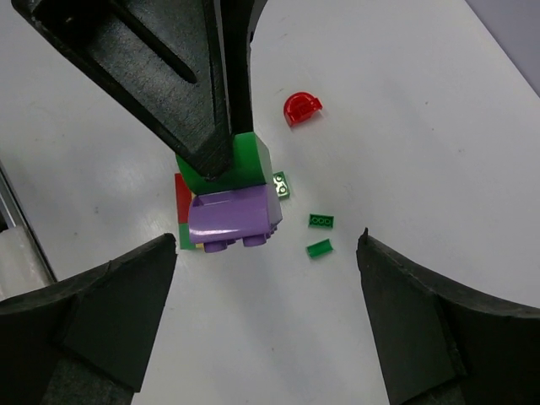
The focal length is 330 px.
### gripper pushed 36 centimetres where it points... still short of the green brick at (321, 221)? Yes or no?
No

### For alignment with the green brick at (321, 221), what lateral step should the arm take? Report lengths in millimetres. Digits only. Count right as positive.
63

